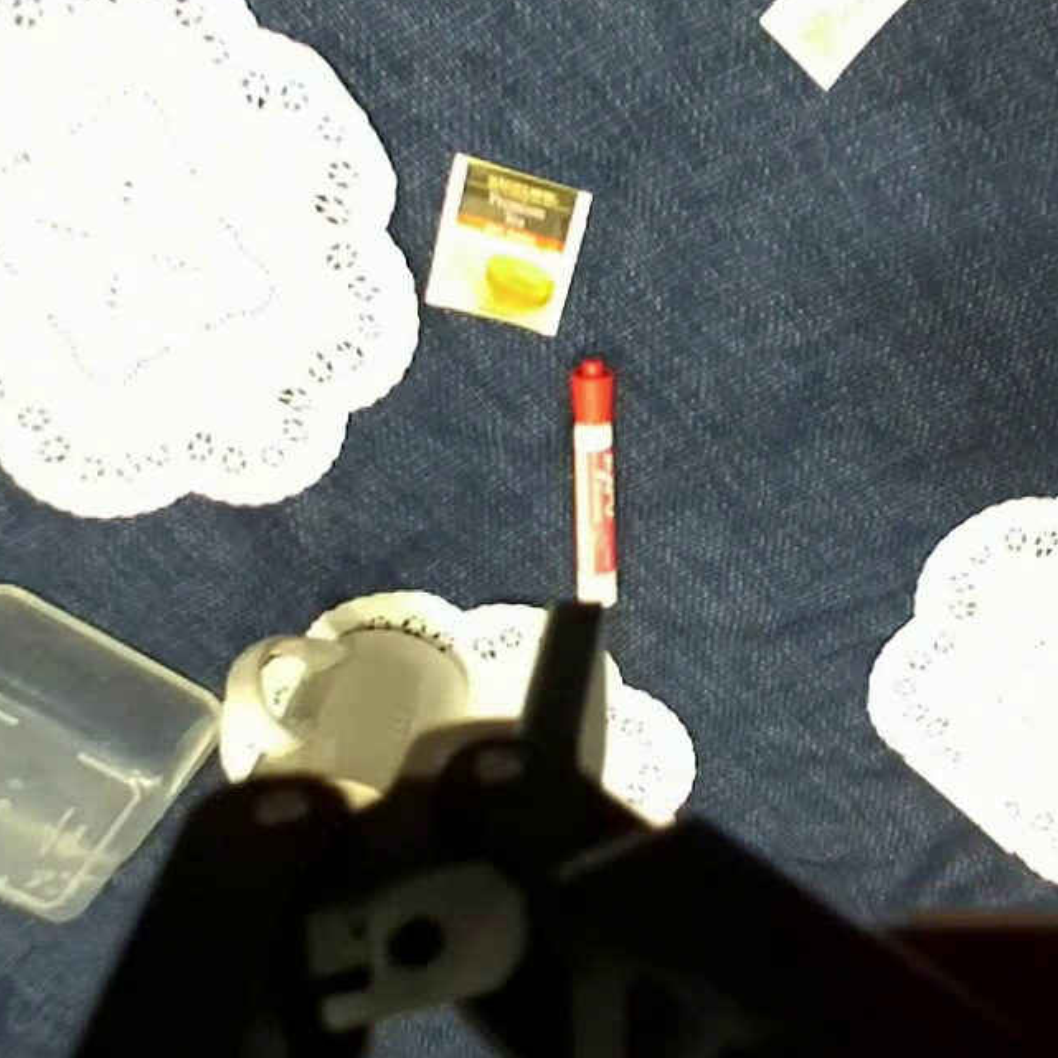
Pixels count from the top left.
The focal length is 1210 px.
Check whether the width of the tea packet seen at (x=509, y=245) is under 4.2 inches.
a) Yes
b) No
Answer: a
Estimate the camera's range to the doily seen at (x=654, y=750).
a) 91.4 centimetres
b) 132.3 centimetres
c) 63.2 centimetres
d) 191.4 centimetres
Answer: c
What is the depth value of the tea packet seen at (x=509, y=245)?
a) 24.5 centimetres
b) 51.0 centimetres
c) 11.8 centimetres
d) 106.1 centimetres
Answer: b
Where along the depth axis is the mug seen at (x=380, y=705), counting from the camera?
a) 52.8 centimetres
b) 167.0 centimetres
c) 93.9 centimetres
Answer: a
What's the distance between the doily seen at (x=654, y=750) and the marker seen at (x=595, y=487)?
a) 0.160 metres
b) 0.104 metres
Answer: a
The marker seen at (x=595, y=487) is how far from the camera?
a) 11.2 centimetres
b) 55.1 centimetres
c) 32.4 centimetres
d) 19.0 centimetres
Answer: b
